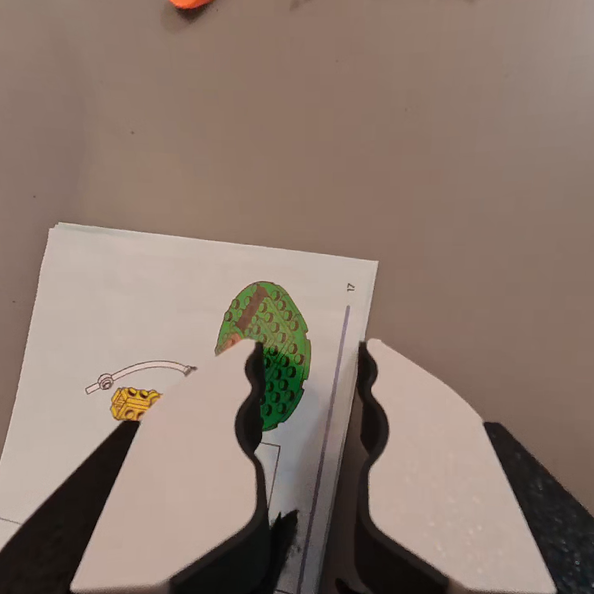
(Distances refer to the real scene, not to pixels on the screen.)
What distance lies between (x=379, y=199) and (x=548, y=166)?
0.182ft

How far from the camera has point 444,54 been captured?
0.558 ft

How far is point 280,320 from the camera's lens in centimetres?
15.4

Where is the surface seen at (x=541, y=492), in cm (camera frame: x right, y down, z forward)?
(4.4, 3.6, 7.1)

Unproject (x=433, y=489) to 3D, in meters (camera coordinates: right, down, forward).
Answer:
(0.025, 0.035, 0.072)

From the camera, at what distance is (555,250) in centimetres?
14.2

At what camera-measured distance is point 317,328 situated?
0.150 m

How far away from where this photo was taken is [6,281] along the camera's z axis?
18.0cm

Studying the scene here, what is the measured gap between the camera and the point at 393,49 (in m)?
0.175

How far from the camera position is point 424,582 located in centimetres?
5.8

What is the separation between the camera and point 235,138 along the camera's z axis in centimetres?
17.8

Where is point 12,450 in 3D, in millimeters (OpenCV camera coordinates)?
(-108, 60, 159)

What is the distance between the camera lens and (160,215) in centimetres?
17.5

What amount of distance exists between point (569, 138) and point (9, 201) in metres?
0.210
